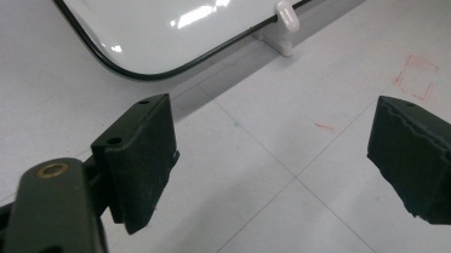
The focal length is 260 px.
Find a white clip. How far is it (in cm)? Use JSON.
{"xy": [273, 34], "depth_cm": 19.6}
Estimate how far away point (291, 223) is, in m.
0.14
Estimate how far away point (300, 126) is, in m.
0.17
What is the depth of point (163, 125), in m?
0.10
